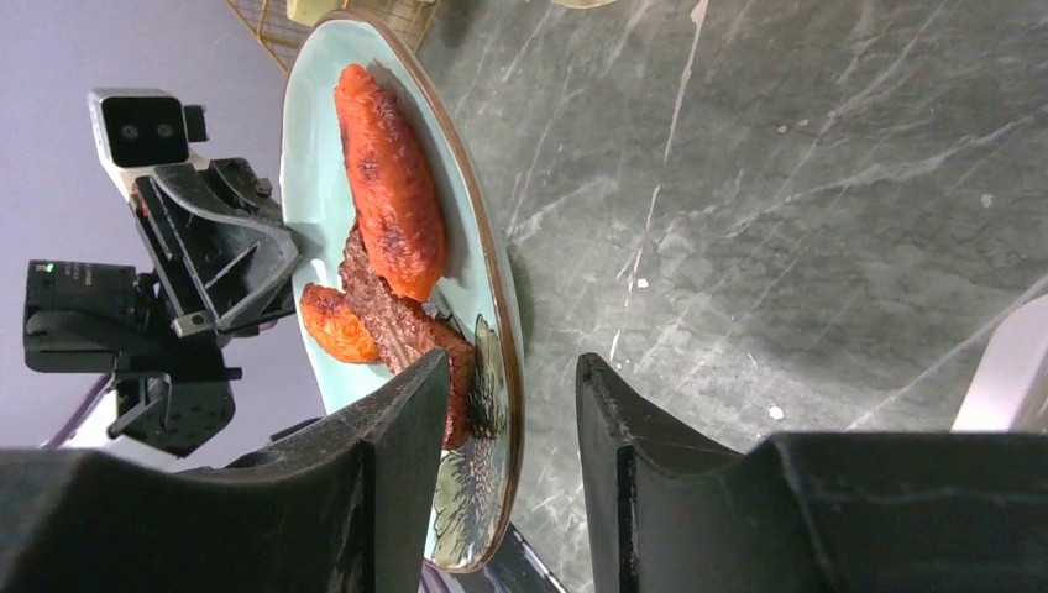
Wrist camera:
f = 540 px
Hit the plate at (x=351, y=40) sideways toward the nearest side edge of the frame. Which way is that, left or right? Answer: Left
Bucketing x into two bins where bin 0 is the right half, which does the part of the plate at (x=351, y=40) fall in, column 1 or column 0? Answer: Column 1
